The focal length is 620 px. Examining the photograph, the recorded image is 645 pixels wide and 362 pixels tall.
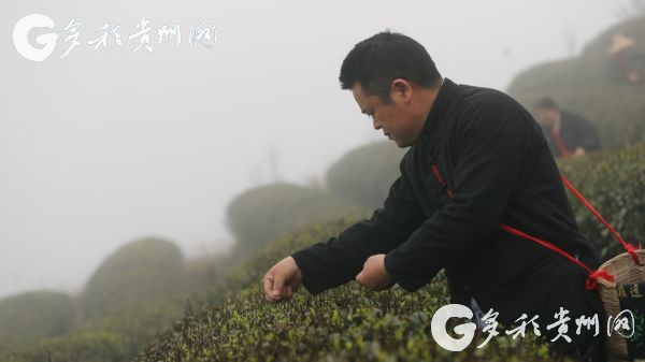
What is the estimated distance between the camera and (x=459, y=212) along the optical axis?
2877mm

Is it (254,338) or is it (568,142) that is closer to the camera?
(254,338)

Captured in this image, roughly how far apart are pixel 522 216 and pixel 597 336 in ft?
2.61

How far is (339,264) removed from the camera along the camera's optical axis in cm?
379

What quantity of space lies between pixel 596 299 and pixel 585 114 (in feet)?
44.3

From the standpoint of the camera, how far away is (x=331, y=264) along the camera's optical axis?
377cm

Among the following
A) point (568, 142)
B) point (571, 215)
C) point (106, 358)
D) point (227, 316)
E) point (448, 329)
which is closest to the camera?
point (448, 329)

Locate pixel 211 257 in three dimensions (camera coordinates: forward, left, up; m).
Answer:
(21.36, 3.86, -2.65)

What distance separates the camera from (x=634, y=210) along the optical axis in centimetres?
646

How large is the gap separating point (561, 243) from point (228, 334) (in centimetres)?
180

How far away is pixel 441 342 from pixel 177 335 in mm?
2260

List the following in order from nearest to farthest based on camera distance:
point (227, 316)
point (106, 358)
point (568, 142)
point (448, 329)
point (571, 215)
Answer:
point (448, 329)
point (571, 215)
point (227, 316)
point (106, 358)
point (568, 142)

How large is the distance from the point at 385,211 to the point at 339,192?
54.6 ft

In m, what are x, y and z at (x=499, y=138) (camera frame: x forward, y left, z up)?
(2.94, -0.84, 0.21)

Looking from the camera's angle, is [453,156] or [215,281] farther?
[215,281]

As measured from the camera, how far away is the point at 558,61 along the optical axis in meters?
20.9

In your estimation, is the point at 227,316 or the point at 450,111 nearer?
the point at 450,111

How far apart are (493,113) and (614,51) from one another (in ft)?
50.5

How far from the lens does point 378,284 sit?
315 centimetres

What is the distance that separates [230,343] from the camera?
2967 mm

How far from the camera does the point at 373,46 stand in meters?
3.21

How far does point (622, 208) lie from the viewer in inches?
255

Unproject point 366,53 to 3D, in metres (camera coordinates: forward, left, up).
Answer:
(3.22, -0.23, 0.67)
